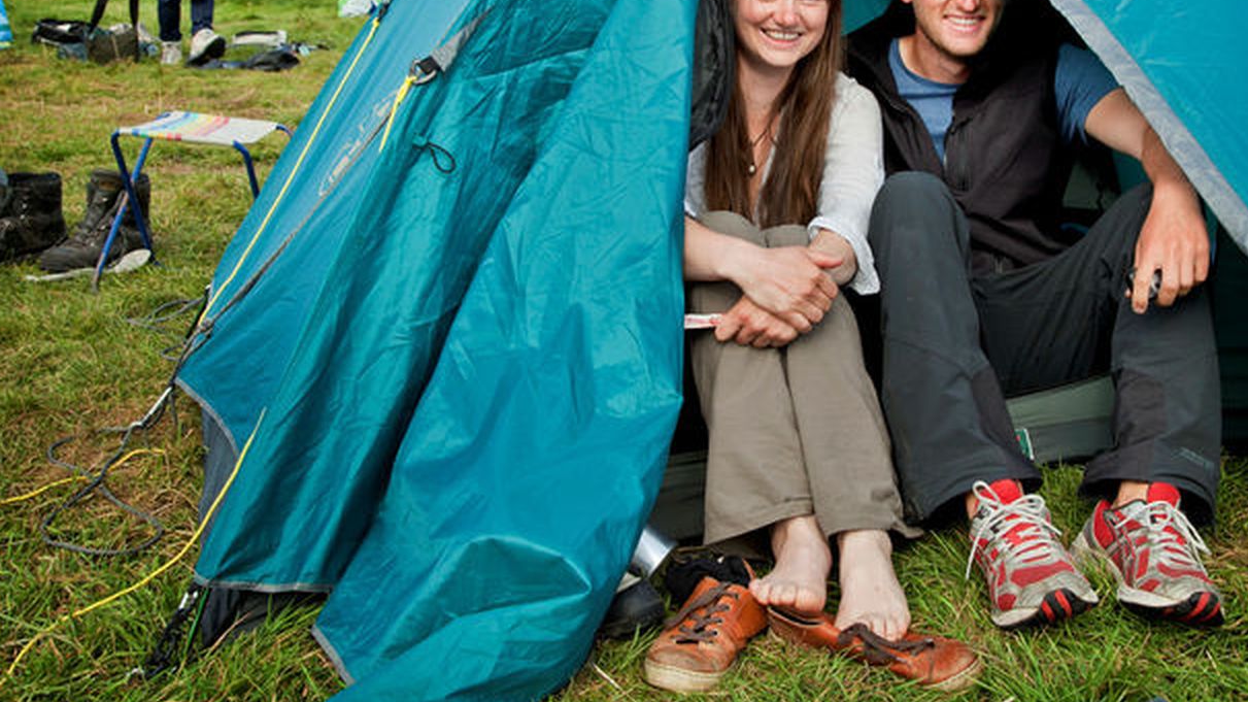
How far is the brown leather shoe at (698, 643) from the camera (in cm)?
214.8
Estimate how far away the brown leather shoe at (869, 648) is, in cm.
210.7
